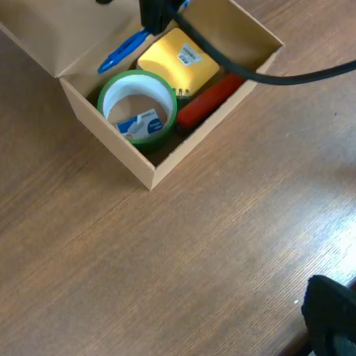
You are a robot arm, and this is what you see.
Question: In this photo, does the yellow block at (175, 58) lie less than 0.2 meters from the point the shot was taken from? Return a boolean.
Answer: False

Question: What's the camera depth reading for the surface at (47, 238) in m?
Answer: 0.367 meters

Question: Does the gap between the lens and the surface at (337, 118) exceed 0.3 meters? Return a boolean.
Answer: True

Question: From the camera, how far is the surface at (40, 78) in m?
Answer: 0.408 meters

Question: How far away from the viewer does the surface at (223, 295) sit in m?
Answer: 0.376 meters

